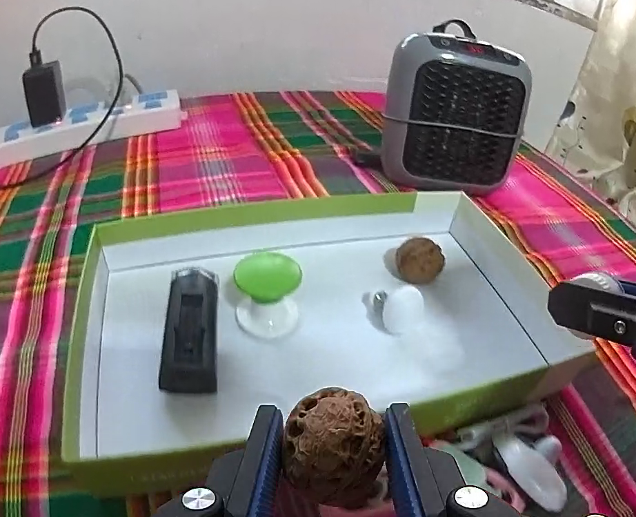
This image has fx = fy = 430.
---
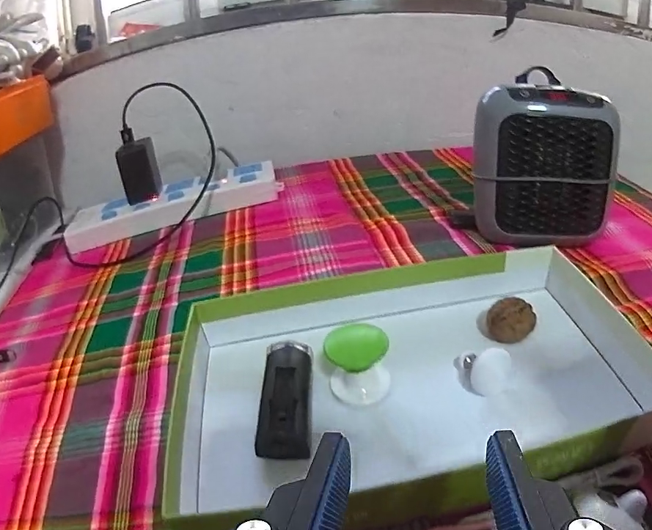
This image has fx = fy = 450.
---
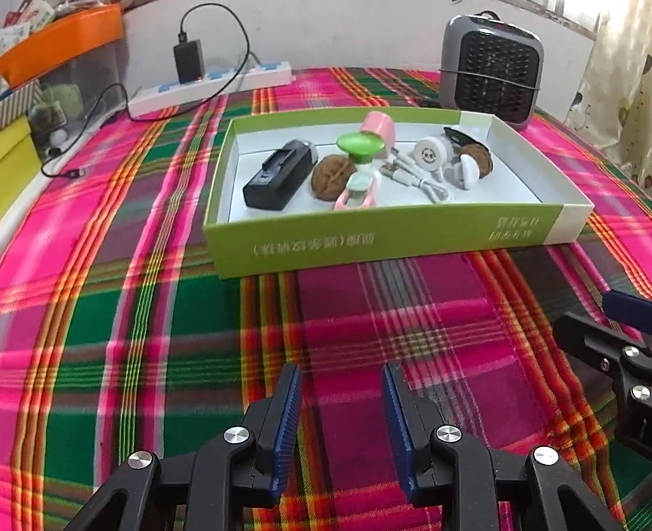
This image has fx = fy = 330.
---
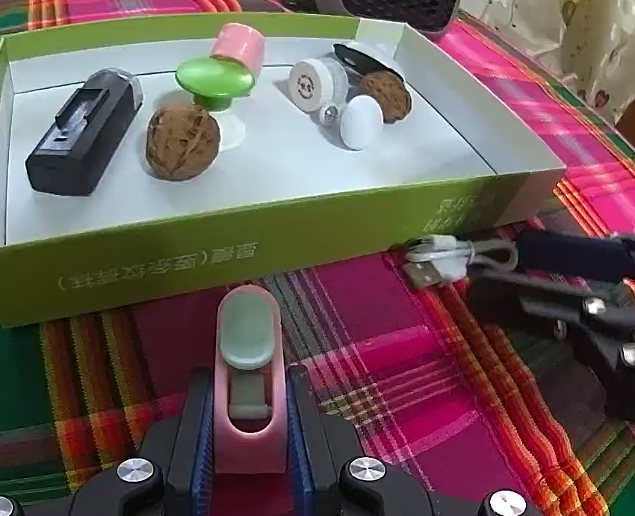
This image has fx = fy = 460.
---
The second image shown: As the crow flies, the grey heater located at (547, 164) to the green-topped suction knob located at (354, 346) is eight inches.
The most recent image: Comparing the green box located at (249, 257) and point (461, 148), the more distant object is point (461, 148).
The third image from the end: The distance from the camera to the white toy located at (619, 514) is five inches.
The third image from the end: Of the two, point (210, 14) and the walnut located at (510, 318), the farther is point (210, 14).
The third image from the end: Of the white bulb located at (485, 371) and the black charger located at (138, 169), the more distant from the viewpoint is the black charger.
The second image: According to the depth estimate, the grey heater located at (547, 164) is twelve inches from the camera.
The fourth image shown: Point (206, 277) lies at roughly five inches from the camera.
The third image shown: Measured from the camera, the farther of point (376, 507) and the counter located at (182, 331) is the counter located at (182, 331).
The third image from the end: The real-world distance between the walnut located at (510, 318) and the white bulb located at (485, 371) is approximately two inches.
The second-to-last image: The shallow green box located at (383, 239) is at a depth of six inches.
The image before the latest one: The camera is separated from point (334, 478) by four inches.
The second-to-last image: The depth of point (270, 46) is twenty inches.
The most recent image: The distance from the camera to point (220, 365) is four inches.
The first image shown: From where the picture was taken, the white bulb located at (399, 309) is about eight inches away.
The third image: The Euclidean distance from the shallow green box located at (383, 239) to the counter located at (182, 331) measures four inches.
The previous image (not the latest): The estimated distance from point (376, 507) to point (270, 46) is twenty-six inches.
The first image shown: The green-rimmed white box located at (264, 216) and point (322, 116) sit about eleven inches from each other.
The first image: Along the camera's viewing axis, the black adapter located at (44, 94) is fourteen inches out.
